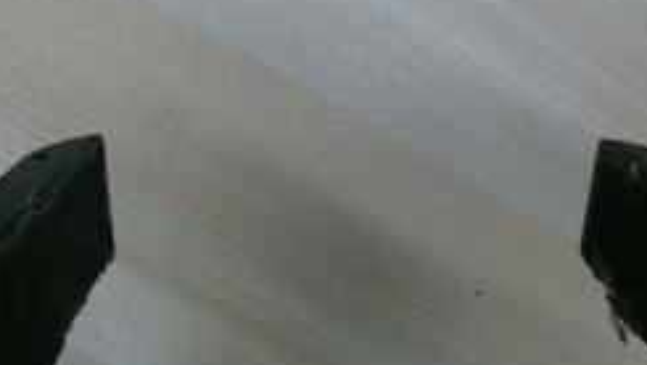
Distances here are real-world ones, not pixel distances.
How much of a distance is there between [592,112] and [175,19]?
0.11 metres

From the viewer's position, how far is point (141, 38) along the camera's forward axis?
13.8 cm

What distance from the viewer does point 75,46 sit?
13.6 centimetres

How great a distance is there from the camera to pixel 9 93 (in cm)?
13.3

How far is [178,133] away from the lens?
0.14 m

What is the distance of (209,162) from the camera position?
140mm

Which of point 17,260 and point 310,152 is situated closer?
point 17,260

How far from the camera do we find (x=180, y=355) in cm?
13.7

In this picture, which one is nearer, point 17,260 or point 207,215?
point 17,260

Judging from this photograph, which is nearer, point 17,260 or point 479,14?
point 17,260

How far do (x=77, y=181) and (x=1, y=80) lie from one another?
7.2cm

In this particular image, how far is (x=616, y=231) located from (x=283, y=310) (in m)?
0.08

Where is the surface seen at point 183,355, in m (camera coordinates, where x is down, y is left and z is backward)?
(0.040, 0.033, -0.137)

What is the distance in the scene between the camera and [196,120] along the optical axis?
0.14 m

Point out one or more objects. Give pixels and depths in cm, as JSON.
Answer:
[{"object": "bench", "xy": [331, 11], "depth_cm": 14.6}]

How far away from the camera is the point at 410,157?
14.7 cm

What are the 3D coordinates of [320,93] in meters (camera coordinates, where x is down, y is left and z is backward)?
(-0.023, 0.001, -0.144)

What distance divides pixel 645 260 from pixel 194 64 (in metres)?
0.10
